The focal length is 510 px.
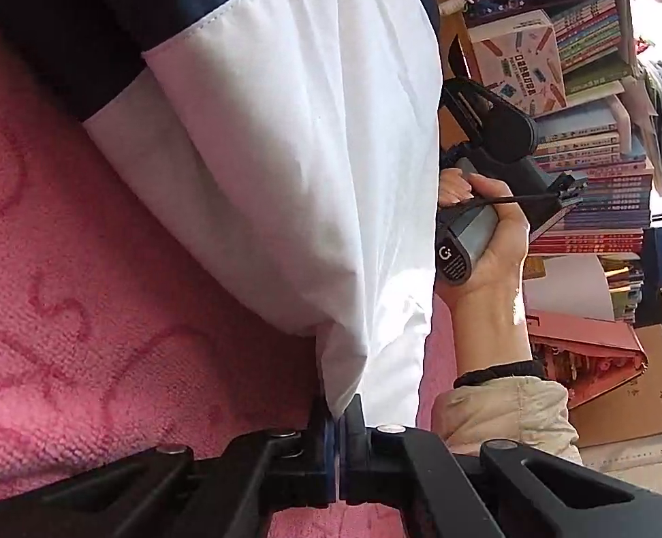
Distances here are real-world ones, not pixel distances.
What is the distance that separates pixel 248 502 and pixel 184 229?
6.4 cm

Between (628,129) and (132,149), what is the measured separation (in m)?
0.663

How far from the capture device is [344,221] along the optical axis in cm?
11.1

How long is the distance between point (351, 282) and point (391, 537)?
201 mm

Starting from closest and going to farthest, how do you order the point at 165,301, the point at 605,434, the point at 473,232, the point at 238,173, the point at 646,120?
the point at 238,173
the point at 165,301
the point at 473,232
the point at 646,120
the point at 605,434

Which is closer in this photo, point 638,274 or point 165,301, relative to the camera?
point 165,301

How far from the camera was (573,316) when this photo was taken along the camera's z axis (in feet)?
2.228

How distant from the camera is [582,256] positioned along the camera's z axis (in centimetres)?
74.7

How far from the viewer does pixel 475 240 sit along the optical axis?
0.334 metres

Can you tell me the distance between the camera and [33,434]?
3.05 inches

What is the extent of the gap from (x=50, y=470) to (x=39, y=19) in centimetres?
8.5

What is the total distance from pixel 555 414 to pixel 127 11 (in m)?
0.342

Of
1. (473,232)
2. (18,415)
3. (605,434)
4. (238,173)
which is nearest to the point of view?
(18,415)

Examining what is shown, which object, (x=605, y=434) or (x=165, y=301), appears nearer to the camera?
(x=165, y=301)

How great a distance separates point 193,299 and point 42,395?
5.5cm

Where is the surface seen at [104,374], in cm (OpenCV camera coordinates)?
(-4.8, 2.2, 9.8)

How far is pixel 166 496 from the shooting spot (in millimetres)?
77

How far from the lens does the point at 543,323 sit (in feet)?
2.139

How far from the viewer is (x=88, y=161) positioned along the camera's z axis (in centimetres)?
10.2

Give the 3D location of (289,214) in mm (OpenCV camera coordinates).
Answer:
(-9, -11, 104)

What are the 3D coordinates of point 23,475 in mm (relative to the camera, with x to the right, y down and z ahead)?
(-55, 36, 73)

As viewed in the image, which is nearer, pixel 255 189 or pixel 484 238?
pixel 255 189

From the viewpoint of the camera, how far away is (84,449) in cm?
8.8
